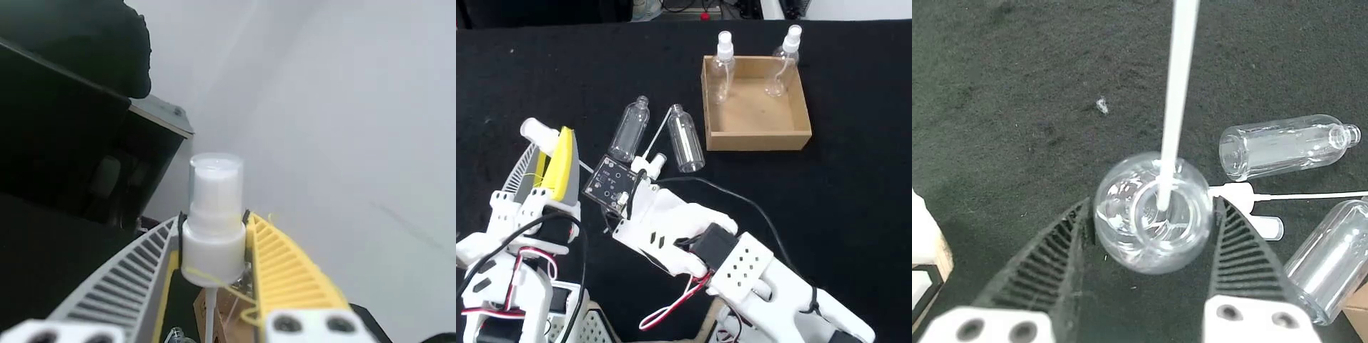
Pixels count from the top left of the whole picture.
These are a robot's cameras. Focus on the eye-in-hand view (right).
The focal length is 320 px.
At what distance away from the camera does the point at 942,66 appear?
257 mm

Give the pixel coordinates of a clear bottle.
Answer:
[1152,211]

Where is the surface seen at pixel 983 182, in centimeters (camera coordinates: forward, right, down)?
(23.3, -11.0, 1.0)

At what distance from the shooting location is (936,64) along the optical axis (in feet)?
0.843

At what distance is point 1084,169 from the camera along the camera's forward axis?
24.5cm

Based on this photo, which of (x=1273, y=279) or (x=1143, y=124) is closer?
(x=1273, y=279)

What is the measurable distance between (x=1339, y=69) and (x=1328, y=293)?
0.207 m

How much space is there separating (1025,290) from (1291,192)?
0.760ft

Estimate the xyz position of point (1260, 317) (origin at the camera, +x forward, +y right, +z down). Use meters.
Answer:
(0.076, 0.029, 0.035)

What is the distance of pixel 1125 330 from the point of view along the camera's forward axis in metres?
0.216

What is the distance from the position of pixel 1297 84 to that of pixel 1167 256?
9.59 inches

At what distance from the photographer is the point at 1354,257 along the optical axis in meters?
0.231

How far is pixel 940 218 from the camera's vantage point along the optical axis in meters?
0.222

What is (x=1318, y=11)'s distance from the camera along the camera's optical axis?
0.324 meters

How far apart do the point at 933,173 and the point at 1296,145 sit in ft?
0.879

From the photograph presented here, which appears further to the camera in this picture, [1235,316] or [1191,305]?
[1191,305]

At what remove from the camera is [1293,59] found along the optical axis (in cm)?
30.2

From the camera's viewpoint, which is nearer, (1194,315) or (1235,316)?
(1235,316)
